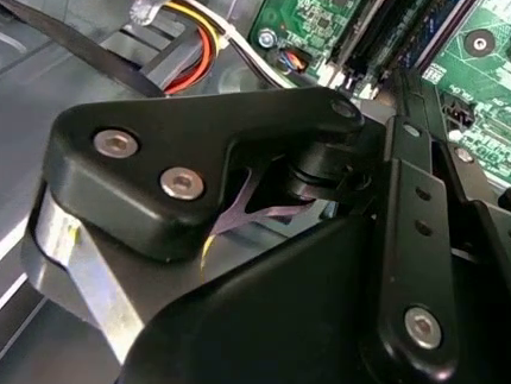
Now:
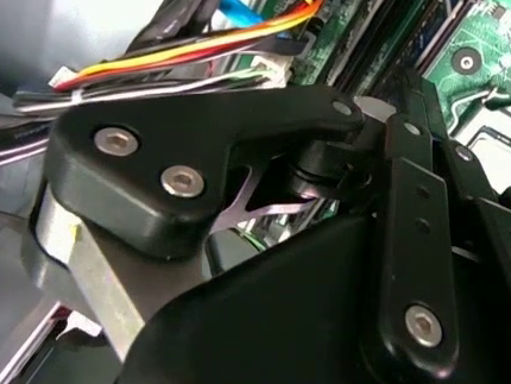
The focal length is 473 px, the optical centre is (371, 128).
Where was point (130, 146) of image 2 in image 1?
on the gripper
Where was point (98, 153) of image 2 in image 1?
on the gripper
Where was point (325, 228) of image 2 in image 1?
on the gripper
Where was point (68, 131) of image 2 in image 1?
on the gripper
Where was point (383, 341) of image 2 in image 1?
on the gripper
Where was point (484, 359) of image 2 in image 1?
on the gripper
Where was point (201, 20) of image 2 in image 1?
out of view
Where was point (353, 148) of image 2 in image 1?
on the gripper
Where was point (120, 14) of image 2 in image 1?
out of view
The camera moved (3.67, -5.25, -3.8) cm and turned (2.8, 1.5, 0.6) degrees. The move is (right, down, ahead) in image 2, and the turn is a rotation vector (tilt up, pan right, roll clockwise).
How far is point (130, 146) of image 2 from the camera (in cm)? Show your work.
Match in image 1: it moves with the camera, so can't triangulate
Depth ≈ 7.6 cm
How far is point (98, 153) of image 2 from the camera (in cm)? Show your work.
Match in image 1: it moves with the camera, so can't triangulate
Depth ≈ 7.2 cm
